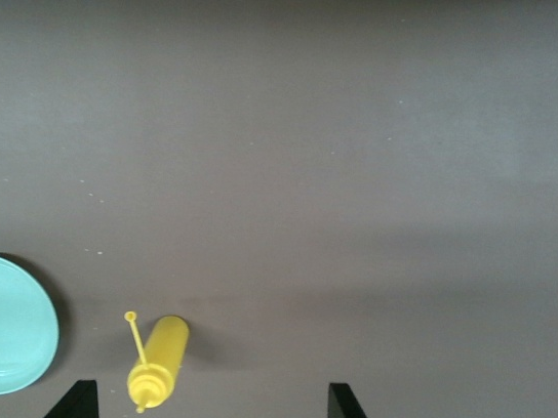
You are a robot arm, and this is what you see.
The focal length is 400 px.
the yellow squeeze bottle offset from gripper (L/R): 7.7cm left.
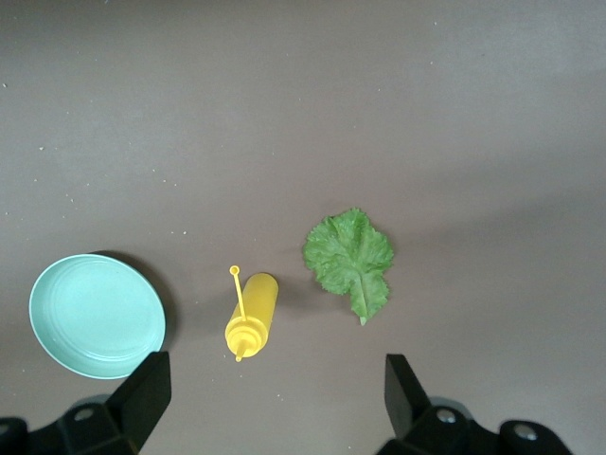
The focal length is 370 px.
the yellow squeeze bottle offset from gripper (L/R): 4.9cm left.
